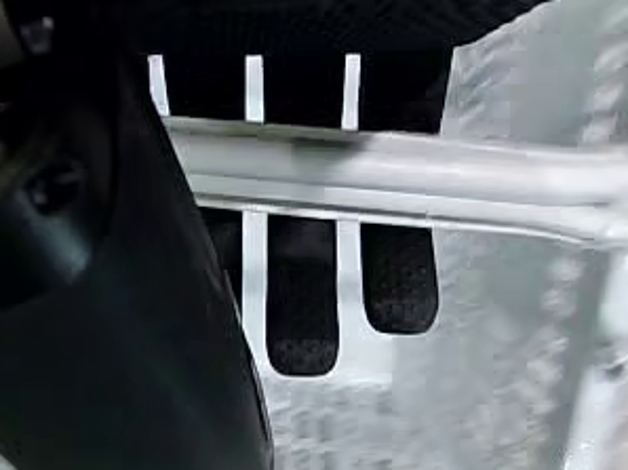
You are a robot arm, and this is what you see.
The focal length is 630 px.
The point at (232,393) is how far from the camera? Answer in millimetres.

85

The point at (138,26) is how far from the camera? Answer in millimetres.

62

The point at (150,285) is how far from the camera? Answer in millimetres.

66

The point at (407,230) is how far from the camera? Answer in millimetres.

128

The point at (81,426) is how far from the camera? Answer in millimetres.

71

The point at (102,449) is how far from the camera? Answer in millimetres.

75

